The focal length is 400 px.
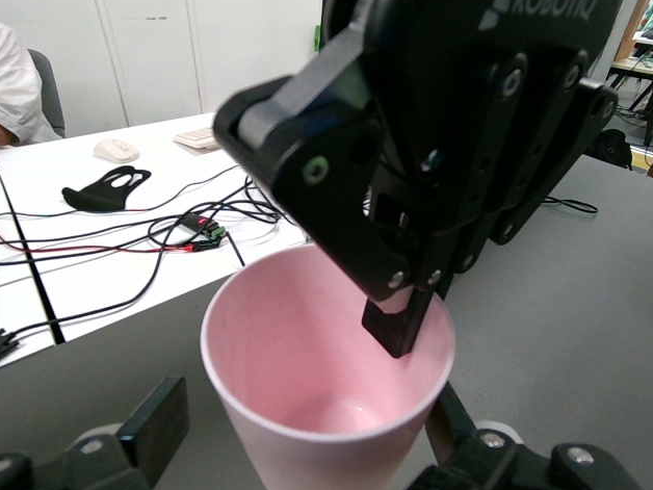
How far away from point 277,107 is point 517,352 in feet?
1.61

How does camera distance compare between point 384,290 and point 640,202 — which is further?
point 640,202

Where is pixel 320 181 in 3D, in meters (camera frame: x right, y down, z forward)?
(-0.001, -0.014, 0.090)

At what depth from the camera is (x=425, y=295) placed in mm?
142

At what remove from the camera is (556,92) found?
10.9cm

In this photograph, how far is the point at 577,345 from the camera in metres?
0.50

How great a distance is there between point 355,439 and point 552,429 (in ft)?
1.29

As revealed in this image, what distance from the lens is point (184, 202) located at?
2.495 feet

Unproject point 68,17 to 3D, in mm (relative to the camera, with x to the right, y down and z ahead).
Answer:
(-1093, -963, 1716)

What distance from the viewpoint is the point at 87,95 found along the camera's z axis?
188.3cm

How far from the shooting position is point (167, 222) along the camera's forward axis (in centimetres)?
70.0

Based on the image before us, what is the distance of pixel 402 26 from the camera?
8.4cm

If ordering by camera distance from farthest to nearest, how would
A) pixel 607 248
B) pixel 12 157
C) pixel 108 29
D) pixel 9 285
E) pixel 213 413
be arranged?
pixel 108 29 > pixel 12 157 > pixel 607 248 > pixel 9 285 > pixel 213 413

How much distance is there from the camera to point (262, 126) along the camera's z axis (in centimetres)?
8.8

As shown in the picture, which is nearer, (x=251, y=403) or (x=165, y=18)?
(x=251, y=403)

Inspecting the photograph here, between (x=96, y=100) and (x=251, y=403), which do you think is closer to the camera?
(x=251, y=403)

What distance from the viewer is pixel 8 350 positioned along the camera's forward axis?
46.5 cm

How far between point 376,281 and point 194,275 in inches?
20.27

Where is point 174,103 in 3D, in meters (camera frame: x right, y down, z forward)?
(-0.805, -0.748, 2.138)

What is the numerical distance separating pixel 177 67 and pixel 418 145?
2.30 m

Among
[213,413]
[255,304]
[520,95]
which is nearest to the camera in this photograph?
[520,95]

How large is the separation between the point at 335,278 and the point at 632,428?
42.6cm

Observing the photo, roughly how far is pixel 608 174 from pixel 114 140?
1148 mm
